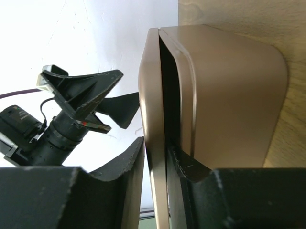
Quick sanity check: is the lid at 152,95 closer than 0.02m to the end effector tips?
no
